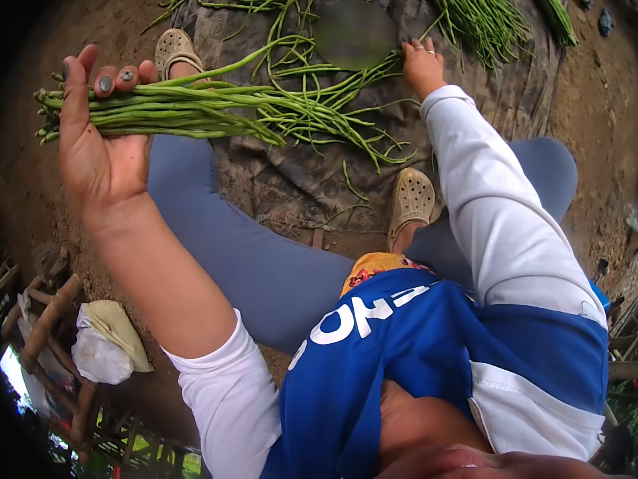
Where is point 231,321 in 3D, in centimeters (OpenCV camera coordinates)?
(-9.9, 9.0, 25.0)

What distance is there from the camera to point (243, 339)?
0.866 ft

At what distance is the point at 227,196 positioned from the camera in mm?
595

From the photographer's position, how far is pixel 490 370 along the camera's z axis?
4.40 inches

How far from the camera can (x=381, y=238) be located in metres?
0.666

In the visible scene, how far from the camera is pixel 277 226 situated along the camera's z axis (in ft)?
2.065

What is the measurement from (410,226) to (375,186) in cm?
13.4

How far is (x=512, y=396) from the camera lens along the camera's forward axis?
0.093 metres

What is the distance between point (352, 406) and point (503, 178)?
0.251 metres

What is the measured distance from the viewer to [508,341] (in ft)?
0.391

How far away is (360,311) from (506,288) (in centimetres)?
15.7

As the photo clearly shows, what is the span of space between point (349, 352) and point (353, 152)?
0.473 meters

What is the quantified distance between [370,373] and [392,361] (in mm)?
21

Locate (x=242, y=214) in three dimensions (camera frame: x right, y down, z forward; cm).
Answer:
(-10.1, -3.2, 30.7)

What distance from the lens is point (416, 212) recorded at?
0.538m

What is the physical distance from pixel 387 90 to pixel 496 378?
0.573 m

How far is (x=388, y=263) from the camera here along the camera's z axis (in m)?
0.378

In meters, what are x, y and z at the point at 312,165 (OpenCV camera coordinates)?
(-0.018, -0.175, 0.567)
